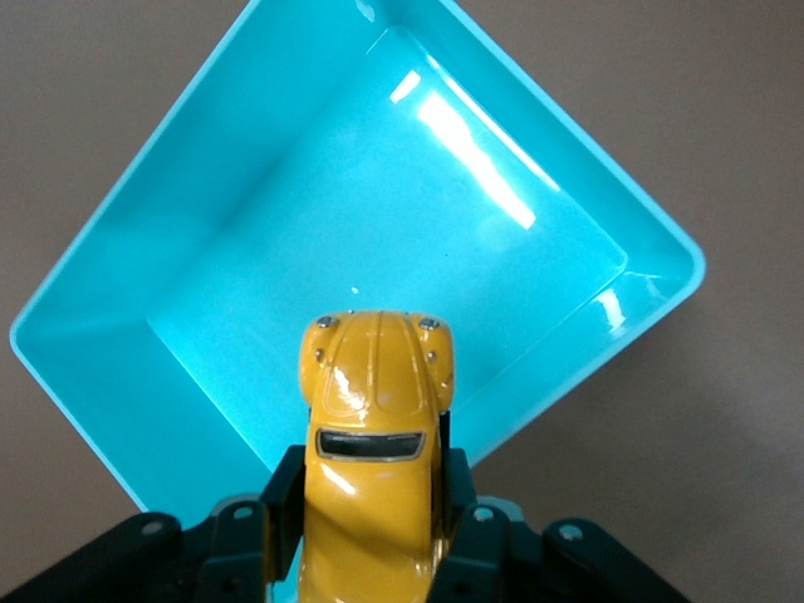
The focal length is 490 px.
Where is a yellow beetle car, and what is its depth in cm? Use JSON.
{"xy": [374, 369], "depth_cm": 13.8}
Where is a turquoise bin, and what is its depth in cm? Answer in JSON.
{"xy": [358, 156], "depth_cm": 33.3}
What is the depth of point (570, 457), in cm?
32.3
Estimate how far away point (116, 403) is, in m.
0.325
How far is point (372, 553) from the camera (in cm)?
12.7
